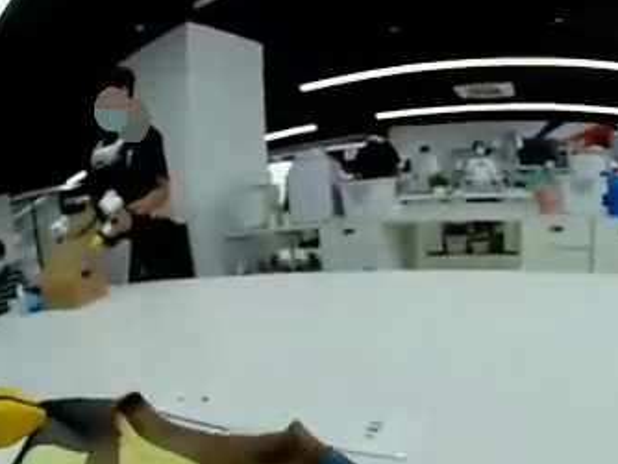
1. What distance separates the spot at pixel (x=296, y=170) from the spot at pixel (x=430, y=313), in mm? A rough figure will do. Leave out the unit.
1965
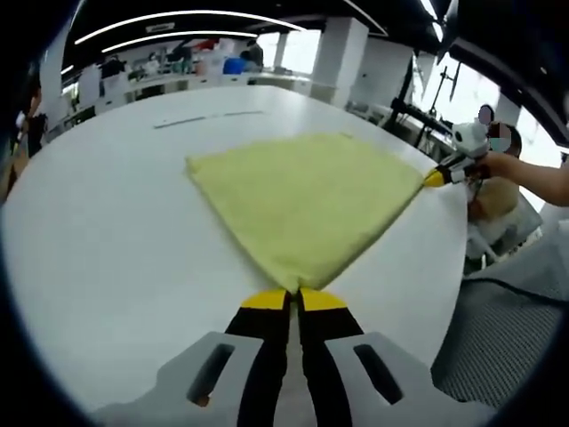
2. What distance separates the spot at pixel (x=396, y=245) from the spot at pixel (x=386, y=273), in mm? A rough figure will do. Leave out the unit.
44
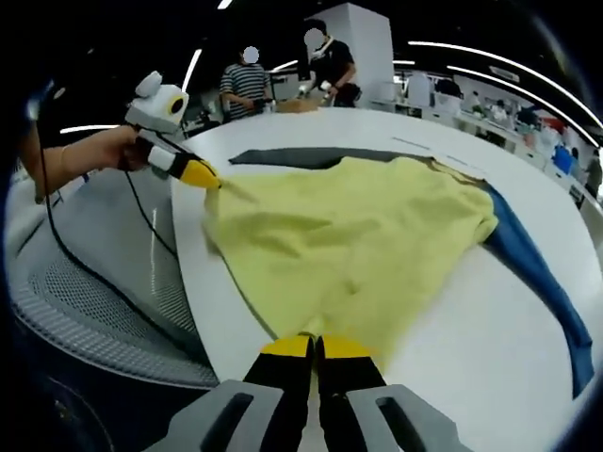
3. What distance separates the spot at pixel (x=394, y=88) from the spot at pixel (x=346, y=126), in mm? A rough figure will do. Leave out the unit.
2133
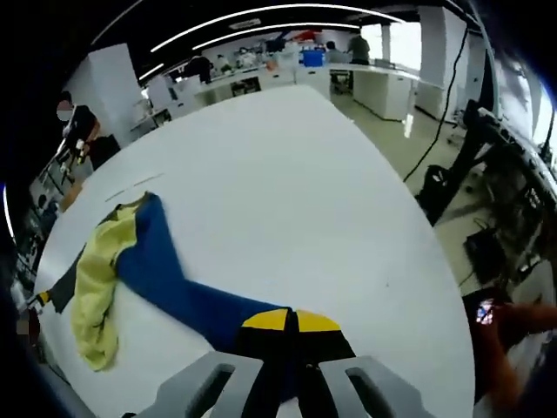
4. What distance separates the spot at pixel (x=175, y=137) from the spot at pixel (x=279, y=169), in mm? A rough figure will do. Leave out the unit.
508
